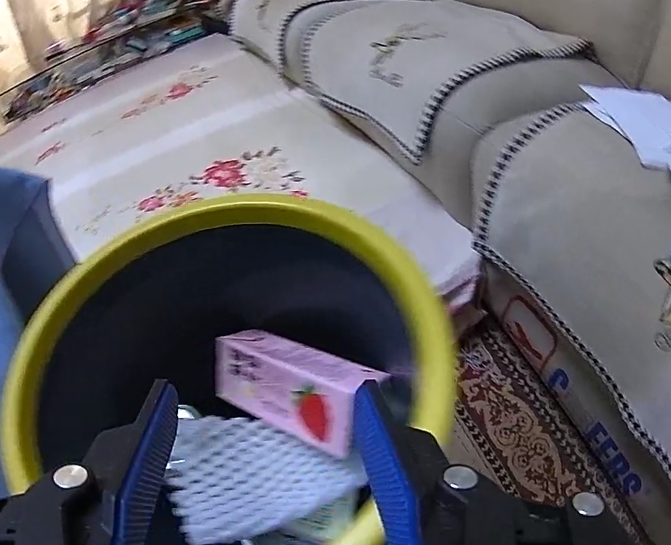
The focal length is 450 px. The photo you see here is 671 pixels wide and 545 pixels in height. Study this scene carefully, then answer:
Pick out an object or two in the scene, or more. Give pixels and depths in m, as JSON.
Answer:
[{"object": "yellow-rimmed bin", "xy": [225, 217], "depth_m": 0.270}, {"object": "floral mat", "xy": [211, 155], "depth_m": 1.203}, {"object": "pink strawberry carton", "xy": [269, 381], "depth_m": 0.288}, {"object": "beige sofa", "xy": [560, 46], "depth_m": 0.835}, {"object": "patterned rug", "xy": [509, 410], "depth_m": 0.829}]

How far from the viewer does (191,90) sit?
5.116 ft

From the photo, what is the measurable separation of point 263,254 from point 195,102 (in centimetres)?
140.8

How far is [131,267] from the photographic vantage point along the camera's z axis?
0.861ft

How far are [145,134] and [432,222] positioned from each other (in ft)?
3.384

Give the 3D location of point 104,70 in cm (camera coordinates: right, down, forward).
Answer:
(-114.8, -106.0, 191.0)

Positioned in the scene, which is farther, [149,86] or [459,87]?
[149,86]

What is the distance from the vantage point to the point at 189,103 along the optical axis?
147.8 cm

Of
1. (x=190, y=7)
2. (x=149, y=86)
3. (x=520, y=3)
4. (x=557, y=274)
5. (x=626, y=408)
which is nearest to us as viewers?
(x=626, y=408)

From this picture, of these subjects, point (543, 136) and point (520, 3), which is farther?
point (520, 3)

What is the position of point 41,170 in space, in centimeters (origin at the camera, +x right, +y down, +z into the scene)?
(-107.1, -39.1, 136.2)

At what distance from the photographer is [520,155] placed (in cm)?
63.7

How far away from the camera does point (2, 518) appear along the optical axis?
0.054 metres

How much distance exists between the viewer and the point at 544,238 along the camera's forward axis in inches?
23.81

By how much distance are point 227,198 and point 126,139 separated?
1338mm

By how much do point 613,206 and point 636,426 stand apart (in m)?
0.294

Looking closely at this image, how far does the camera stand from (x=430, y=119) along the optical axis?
2.586ft

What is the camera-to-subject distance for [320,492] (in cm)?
25.2
